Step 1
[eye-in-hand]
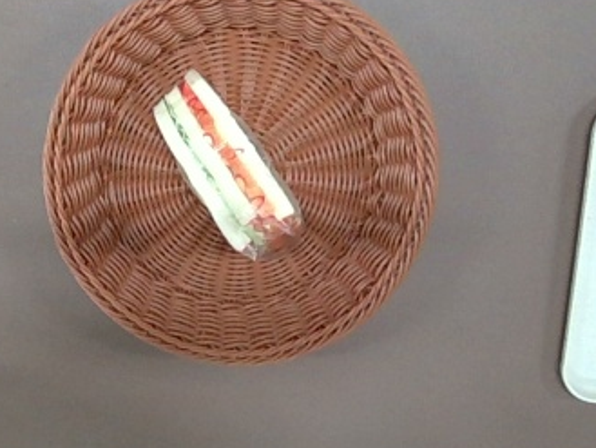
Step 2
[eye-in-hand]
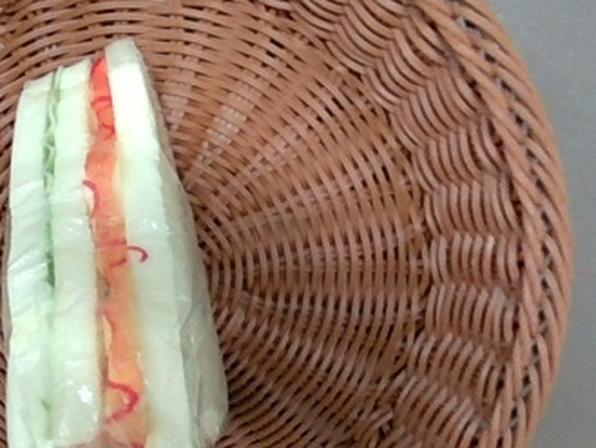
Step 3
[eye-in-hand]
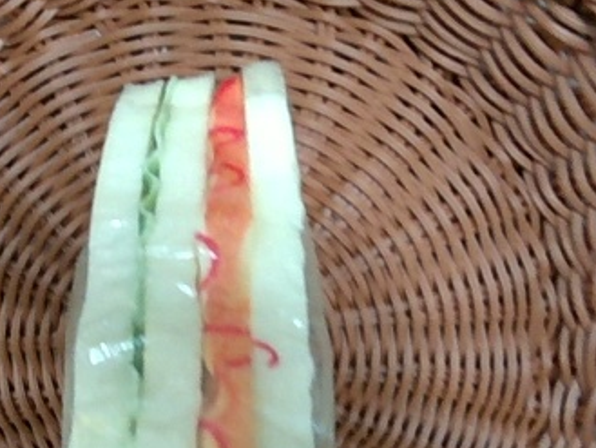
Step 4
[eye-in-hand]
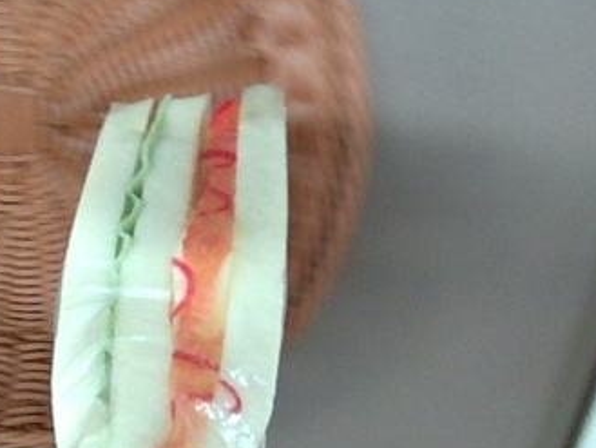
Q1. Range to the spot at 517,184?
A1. 321 mm

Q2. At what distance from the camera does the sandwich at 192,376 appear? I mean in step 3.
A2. 137 mm

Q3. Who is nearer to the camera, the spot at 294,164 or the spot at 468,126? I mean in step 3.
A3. the spot at 294,164

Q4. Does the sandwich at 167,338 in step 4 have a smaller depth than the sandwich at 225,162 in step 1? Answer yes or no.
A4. yes

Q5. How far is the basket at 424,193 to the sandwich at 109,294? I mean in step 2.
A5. 138 mm

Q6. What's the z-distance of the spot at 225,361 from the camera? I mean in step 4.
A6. 136 mm

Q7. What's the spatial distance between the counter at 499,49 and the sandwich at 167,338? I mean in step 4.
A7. 220 mm

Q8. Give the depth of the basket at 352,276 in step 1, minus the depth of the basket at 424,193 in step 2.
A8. 293 mm

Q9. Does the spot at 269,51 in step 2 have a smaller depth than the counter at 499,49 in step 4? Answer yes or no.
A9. yes

